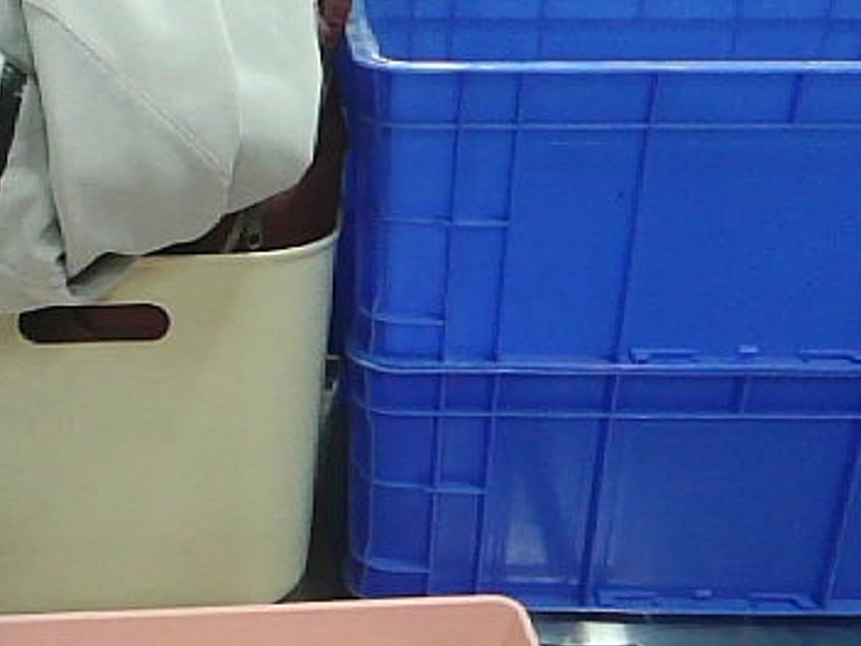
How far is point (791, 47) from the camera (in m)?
0.87
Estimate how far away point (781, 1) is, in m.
0.86
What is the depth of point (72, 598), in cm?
69.4
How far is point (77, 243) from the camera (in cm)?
50.6
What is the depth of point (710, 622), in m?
0.72
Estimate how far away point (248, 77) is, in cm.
53.8
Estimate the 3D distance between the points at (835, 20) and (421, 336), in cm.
45.5
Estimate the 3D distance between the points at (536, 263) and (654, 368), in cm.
8.7
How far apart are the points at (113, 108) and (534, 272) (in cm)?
24.3
